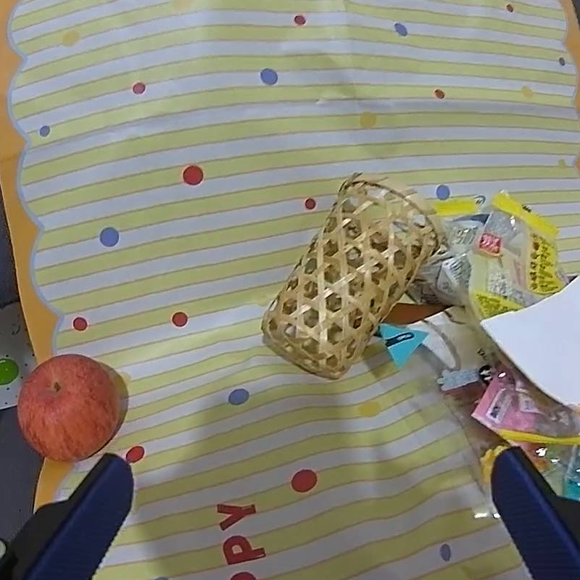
If the photo were rotated 180 degrees, which side would the red apple end up on, left or right?
a) right
b) left

a

If one sentence says the red apple is not left of centre and another says the red apple is not right of centre, which sentence is wrong, the first or the second?
a) the second
b) the first

b

